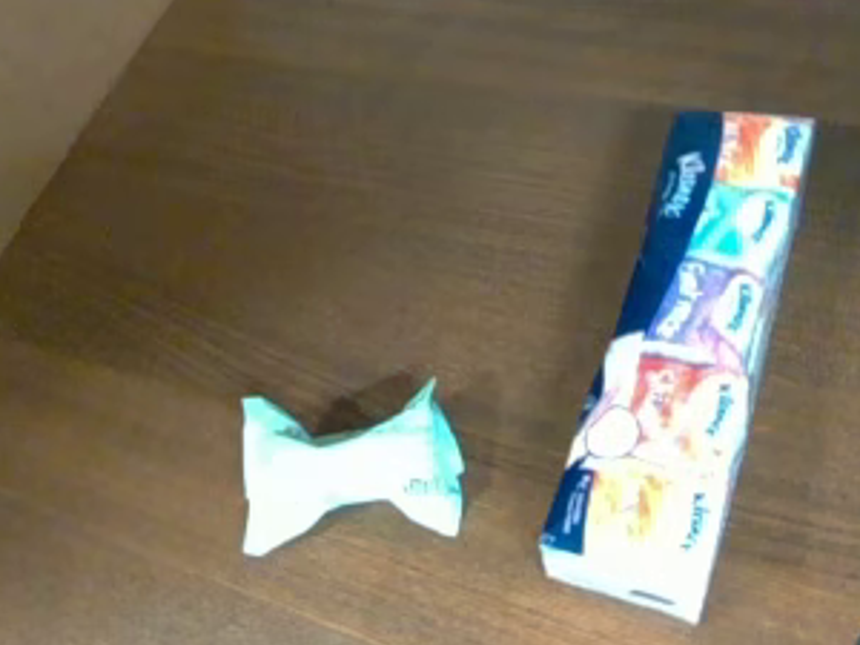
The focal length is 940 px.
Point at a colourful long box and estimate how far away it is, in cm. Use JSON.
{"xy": [632, 534], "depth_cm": 40.5}
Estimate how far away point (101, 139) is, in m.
0.717
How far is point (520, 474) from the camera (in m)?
0.492
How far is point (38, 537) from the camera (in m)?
0.551
